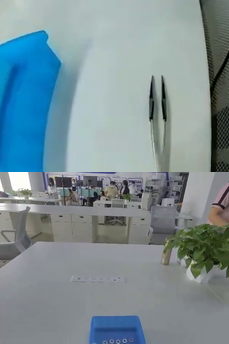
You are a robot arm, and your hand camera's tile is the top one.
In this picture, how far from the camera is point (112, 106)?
16.2 cm.
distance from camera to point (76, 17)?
24.1 cm.
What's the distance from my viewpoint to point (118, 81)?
17.2 cm.
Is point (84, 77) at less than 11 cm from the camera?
No.
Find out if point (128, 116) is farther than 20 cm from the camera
No.
